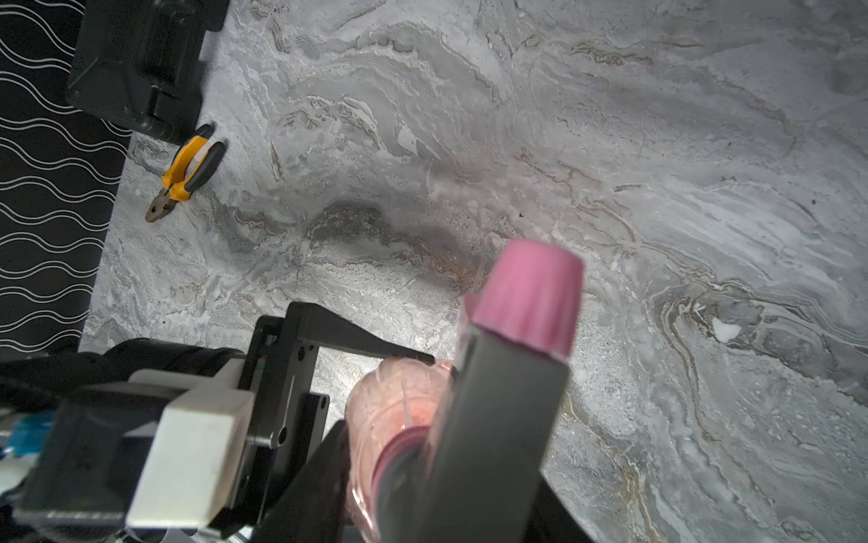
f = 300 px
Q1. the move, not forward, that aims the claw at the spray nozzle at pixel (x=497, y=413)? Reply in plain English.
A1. It needs 0.5 inches right and 1.8 inches up.

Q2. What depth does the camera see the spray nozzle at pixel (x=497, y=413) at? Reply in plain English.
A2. Close to 1.9 inches.

